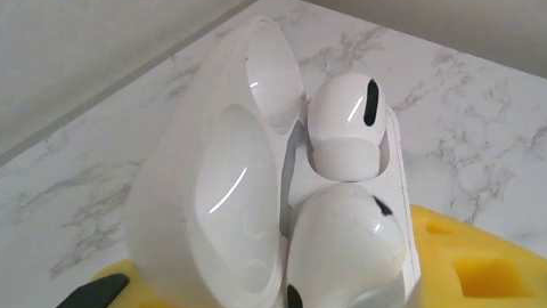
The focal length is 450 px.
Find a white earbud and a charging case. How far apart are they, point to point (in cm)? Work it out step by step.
White earbud: at (345, 112), depth ≈ 7.7 cm
Charging case: at (221, 188), depth ≈ 5.3 cm
Difference across the image ≈ 1.7 cm
Depth difference = 7.7 - 5.3 = 2.4 cm
Total distance = √(difference across the image² + depth difference²) = √(1.7² + 2.4²) = 2.9 cm
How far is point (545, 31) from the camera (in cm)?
67.7
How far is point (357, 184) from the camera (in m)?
0.068
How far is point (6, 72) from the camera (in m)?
0.502
